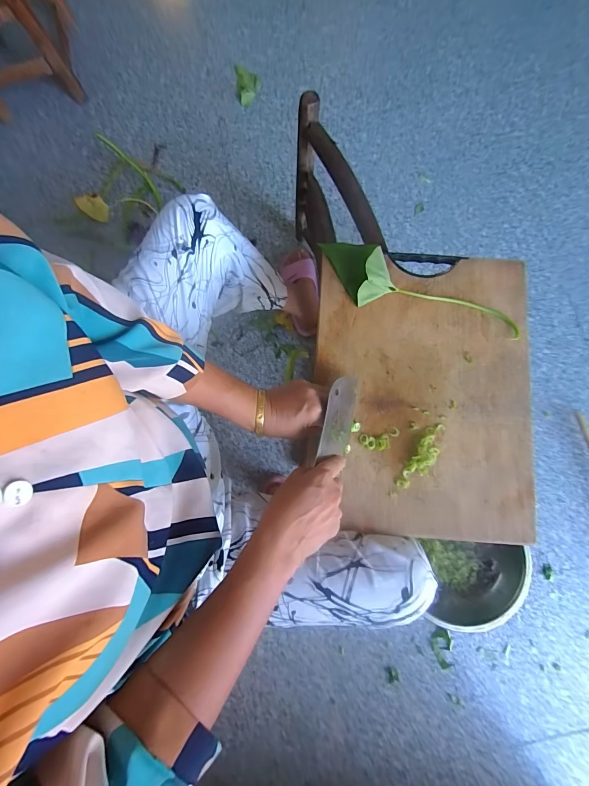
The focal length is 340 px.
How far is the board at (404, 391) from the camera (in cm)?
47.8
